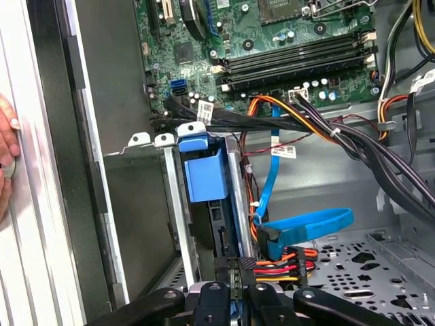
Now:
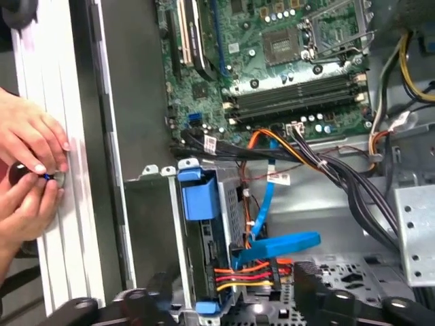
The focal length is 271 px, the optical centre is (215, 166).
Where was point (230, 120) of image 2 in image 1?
[223, 86]
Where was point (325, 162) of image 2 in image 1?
[338, 130]
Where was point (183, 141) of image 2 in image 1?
[166, 113]
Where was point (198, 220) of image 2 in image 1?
[205, 201]
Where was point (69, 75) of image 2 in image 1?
[14, 34]
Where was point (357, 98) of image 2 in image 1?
[367, 60]
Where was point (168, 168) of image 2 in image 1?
[163, 136]
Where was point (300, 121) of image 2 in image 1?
[302, 86]
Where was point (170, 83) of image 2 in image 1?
[147, 44]
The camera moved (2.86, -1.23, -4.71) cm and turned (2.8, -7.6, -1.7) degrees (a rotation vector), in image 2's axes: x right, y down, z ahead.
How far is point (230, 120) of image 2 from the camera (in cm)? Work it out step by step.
In image 1: (223, 86)
Lens distortion: small
Without the rotation = (223, 86) rotated by (-2.8, 7.6, 1.7) degrees = (261, 100)
Shift in x = 261 - 230 = 31 px
Pixels from centre = 261 - 215 = 46 px
Depth = (focal length * move right - pixels from centre * move ahead) / shift = (271 * 2.86 - 46 * (-4.71)) / 31 = (775.06 - (-216.66)) / 31 = 991.72 / 31 = 32.0 cm
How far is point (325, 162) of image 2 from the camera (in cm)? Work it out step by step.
In image 1: (338, 130)
Lens distortion: small
Without the rotation = (338, 130) rotated by (-2.8, 7.6, 1.7) degrees = (385, 146)
Shift in x = 385 - 325 = 60 px
Pixels from centre = 385 - 215 = 170 px
Depth = (focal length * move right - pixels from centre * move ahead) / shift = (271 * 2.86 - 170 * (-4.71)) / 60 = (775.06 - (-800.7)) / 60 = 1575.76 / 60 = 26.3 cm
